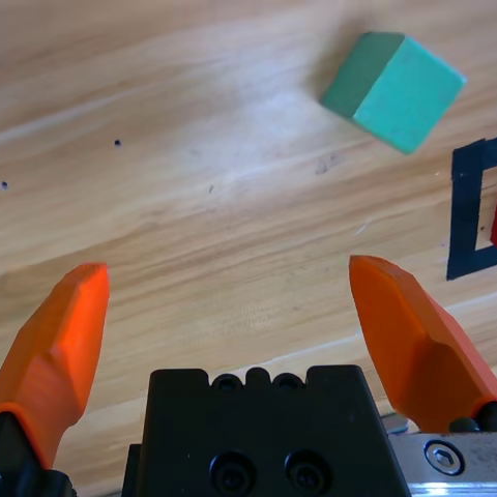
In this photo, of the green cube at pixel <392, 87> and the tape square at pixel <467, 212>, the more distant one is the tape square.
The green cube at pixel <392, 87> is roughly 5.6 centimetres across.
